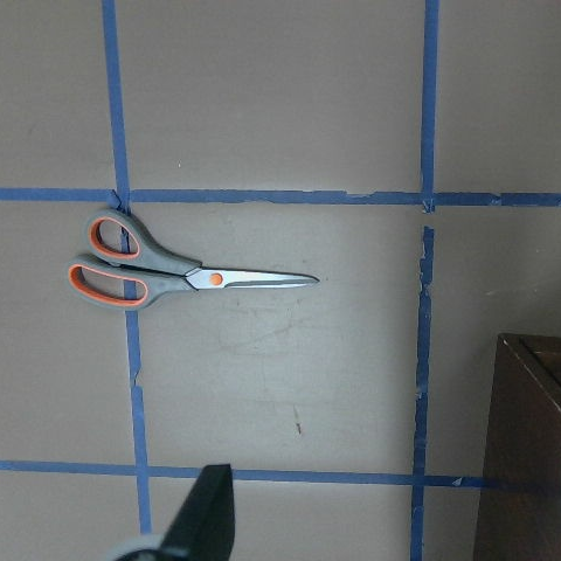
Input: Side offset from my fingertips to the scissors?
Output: Lining my fingers up with the scissors takes a sideways move of 171 millimeters to the left.
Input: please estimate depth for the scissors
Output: Along the camera's viewing axis, the scissors is 439 millimeters out.
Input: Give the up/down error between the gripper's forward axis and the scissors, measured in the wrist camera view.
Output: In the end effector frame, the vertical misalignment between the approach axis and the scissors is 36 millimeters up.
